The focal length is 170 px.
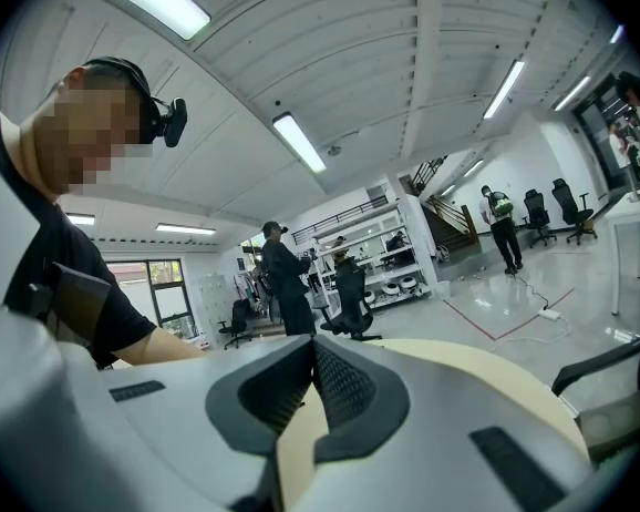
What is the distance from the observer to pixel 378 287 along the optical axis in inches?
132.23

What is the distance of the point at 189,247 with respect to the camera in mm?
3891

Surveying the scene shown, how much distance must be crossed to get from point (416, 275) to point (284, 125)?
3.474m

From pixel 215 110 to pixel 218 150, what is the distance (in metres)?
0.562

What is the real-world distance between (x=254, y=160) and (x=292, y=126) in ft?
3.200

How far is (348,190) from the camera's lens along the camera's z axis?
3.565 m

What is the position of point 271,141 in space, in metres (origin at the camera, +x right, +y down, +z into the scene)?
(-0.542, -1.316, 1.638)

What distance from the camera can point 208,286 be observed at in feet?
12.398

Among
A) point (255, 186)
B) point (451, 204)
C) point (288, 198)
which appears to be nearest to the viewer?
point (255, 186)

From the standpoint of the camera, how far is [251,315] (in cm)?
491.7

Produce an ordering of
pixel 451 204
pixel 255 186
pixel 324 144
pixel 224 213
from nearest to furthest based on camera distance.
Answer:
pixel 324 144 < pixel 255 186 < pixel 224 213 < pixel 451 204

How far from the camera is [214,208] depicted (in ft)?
9.317

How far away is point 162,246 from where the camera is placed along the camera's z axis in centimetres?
316.8

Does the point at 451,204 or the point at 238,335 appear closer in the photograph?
the point at 238,335

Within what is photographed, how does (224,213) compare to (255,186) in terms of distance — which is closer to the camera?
(255,186)

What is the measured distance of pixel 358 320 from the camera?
5.711ft

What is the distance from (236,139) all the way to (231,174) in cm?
67.9

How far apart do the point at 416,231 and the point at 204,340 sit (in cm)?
550.2

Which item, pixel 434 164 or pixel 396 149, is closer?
pixel 396 149

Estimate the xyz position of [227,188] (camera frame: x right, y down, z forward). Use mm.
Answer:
(-1542, -1122, 2446)

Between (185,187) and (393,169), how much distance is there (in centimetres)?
392.3

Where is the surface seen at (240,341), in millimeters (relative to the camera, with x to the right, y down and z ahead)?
(-1922, 2125, 3606)

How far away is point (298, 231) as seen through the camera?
7031mm
